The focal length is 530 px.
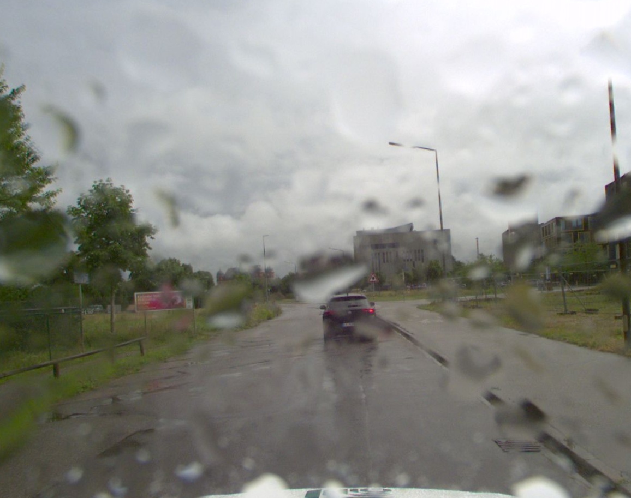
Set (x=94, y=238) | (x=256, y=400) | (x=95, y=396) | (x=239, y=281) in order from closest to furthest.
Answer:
(x=256, y=400) < (x=95, y=396) < (x=94, y=238) < (x=239, y=281)

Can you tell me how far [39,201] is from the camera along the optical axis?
15851 mm

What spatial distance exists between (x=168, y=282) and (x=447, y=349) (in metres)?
40.7

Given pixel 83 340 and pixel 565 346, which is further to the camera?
pixel 83 340

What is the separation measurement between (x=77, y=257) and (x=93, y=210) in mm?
2079

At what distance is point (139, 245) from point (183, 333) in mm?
4523

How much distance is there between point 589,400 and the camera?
20.4 feet

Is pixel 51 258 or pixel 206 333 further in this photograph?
pixel 206 333

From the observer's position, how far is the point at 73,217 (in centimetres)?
2334

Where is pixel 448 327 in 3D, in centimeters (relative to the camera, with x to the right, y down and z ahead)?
(479, 280, 1857)

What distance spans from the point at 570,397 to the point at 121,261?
788 inches

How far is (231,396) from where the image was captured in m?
8.26

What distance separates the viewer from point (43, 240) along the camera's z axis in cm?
1623

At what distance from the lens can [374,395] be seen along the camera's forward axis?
7.70 metres

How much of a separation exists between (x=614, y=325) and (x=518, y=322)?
10.8 ft

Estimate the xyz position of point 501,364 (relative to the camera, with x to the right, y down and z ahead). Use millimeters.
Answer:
(3386, 2079, 9317)

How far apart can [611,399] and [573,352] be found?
164 inches

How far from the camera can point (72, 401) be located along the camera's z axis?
9298 mm

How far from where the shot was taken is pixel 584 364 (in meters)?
8.75

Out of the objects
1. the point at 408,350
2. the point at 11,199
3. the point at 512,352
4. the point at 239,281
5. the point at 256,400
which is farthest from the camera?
the point at 239,281

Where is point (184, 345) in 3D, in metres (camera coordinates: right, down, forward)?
(-4.61, 3.41, 18.84)

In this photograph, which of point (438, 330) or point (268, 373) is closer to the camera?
point (268, 373)

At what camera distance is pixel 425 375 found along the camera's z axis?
913 cm
